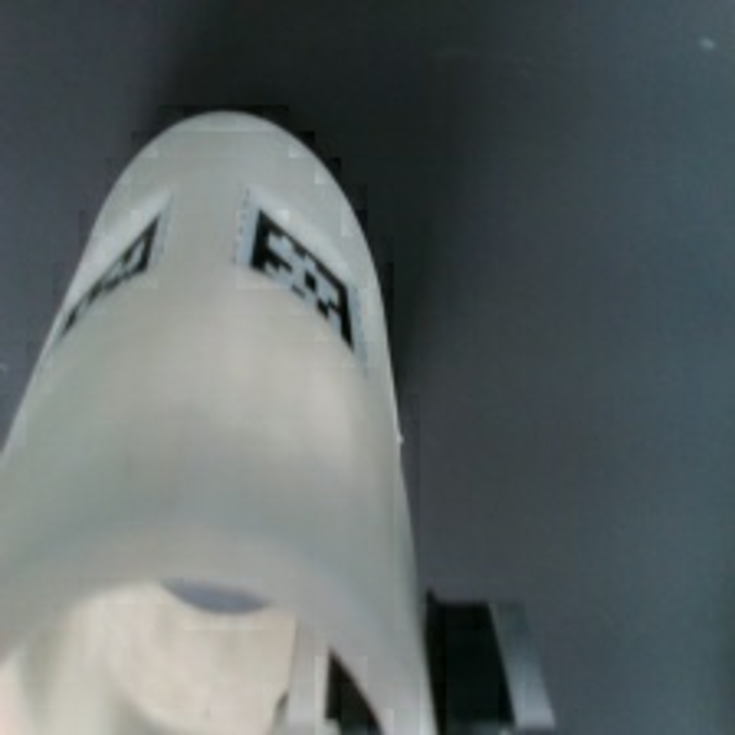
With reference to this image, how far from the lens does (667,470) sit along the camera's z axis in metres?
0.164

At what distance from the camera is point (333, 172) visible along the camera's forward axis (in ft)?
0.487

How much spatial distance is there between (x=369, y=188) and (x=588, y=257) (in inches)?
2.56

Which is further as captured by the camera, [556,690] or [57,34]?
[556,690]

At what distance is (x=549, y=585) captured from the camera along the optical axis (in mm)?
172

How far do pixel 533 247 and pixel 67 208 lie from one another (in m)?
0.137

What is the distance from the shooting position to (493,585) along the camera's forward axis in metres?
0.173

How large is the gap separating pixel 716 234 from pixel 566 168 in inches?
1.79

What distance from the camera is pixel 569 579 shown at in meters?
0.172

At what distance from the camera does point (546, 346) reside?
15.7 cm

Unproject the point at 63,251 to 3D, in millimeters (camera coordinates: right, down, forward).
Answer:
(-92, -19, 156)

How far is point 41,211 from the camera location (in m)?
0.153

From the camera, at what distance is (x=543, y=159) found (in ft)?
0.482

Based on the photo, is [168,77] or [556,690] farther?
[556,690]

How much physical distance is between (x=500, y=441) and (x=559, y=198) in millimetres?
45

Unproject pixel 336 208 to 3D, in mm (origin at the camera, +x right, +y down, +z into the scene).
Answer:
(-7, -17, 102)

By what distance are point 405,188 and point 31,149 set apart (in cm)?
10.8

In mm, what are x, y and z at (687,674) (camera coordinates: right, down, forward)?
(107, 60, 177)

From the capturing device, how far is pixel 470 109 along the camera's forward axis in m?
0.145

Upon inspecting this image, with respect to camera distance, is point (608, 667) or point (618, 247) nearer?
point (618, 247)
